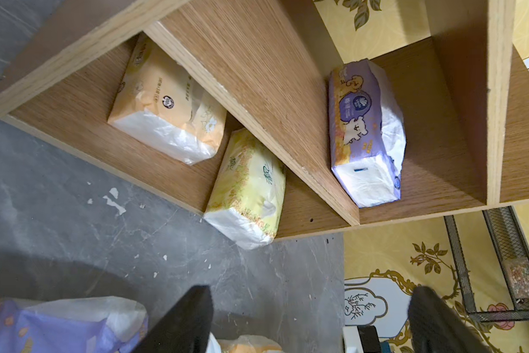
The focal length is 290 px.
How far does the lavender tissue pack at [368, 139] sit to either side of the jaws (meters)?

The left/right displacement of the lavender tissue pack at [368, 139] relative to the tool tip is 0.062 m right.

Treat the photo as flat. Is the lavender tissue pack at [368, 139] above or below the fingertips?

In the photo, the lavender tissue pack at [368, 139] is above the fingertips.

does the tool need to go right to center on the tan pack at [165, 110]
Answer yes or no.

No.

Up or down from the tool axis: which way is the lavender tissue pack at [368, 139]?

For pointing at the lavender tissue pack at [368, 139], the required vertical shift in the gripper's own frame is down.

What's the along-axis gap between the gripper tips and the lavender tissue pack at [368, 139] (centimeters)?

Along where the gripper points, the separation between its tips and the lavender tissue pack at [368, 139] is 19.3 cm.

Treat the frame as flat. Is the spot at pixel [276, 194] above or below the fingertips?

In the frame, the spot at pixel [276, 194] is above the fingertips.

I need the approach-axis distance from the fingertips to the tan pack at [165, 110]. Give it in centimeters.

For the fingertips to be even with the tan pack at [165, 110], the arm must advance 17.7 cm.

